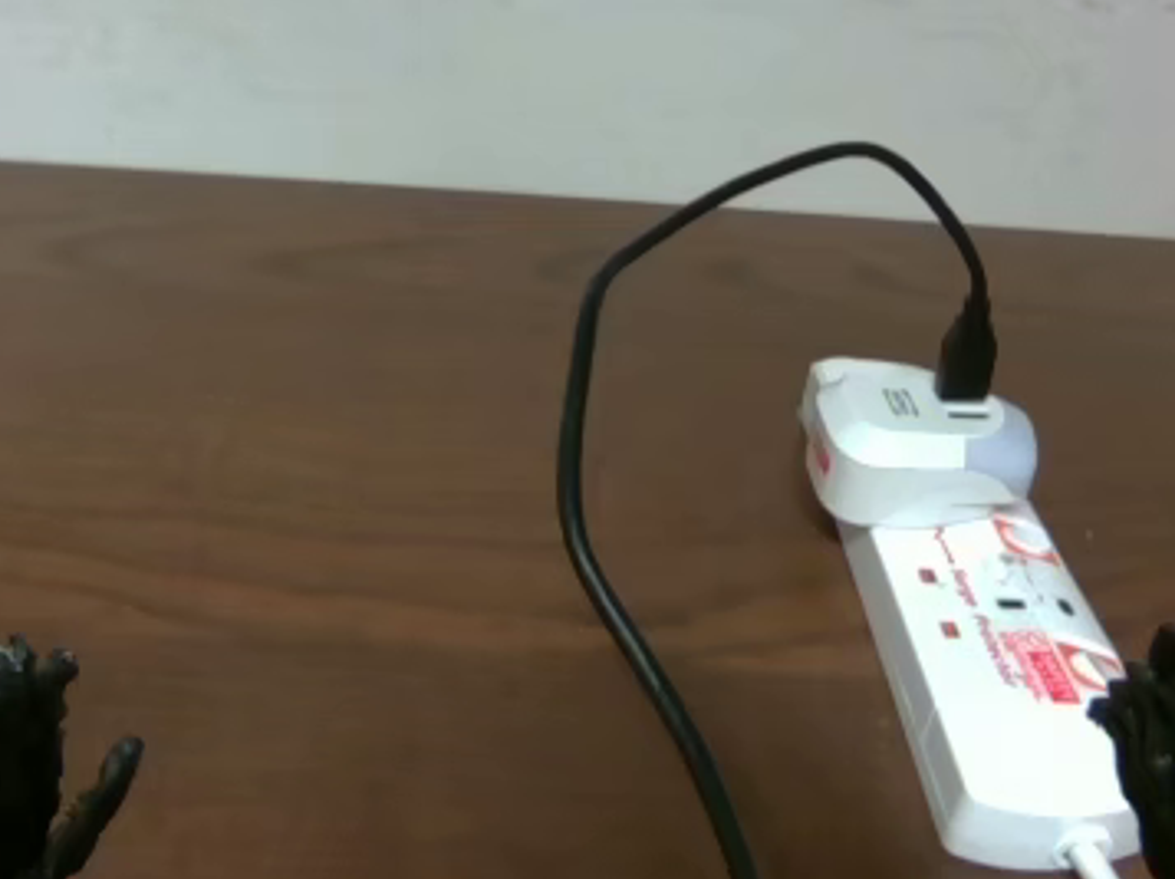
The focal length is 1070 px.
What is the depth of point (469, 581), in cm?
34.7
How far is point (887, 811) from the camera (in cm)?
28.2
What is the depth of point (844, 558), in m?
0.368
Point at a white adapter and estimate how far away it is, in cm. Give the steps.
Location: (992, 640)
Edges: (891, 364), (1074, 868)
Apparent size = sqrt((1074 - 891)^2 + (868 - 364)^2) = 536 px
Physical size: about 15.7 cm
Distance from the camera = focal length * physical size / apparent size = 1070 * 15.7 / 536 = 31.3 cm
